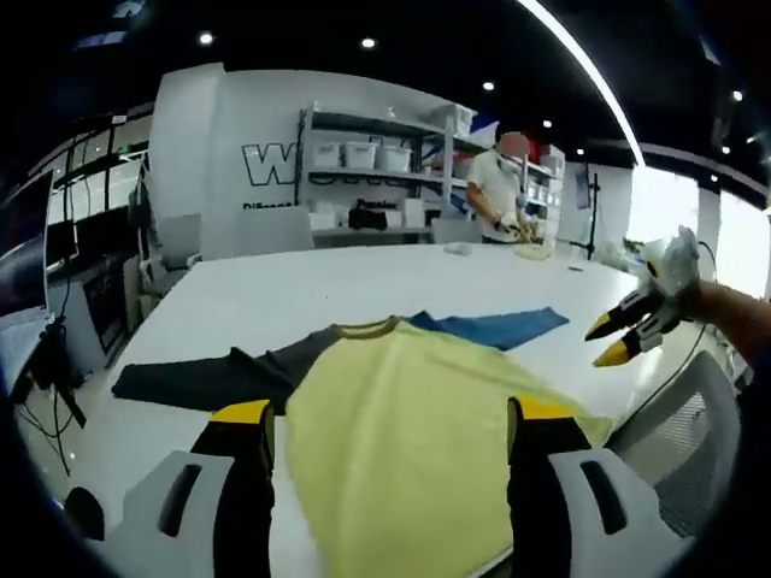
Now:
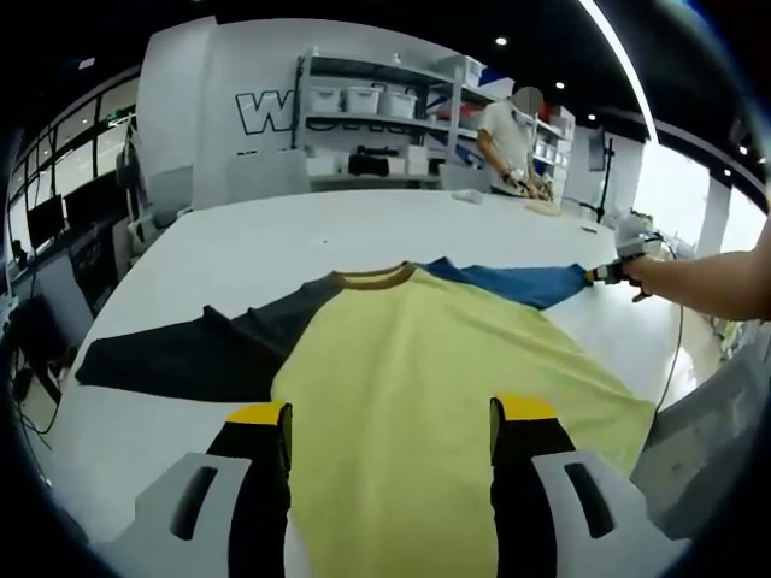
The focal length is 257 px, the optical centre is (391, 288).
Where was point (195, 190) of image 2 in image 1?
[203, 238]
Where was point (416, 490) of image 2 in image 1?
[388, 478]
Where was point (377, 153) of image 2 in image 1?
[376, 206]
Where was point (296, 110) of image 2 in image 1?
[299, 163]
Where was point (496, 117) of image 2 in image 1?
[483, 167]
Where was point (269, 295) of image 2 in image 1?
[281, 342]
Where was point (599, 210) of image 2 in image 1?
[589, 246]
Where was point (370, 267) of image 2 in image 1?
[363, 320]
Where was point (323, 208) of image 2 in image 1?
[325, 266]
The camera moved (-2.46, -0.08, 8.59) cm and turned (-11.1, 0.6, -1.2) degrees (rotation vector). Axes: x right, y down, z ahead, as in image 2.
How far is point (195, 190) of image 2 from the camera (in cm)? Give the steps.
In image 1: (203, 238)
Lens distortion: too large to triangulate
Depth: about 179.5 cm
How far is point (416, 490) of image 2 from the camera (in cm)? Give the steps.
In image 1: (388, 478)
Lens distortion: too large to triangulate
Depth: about 13.1 cm
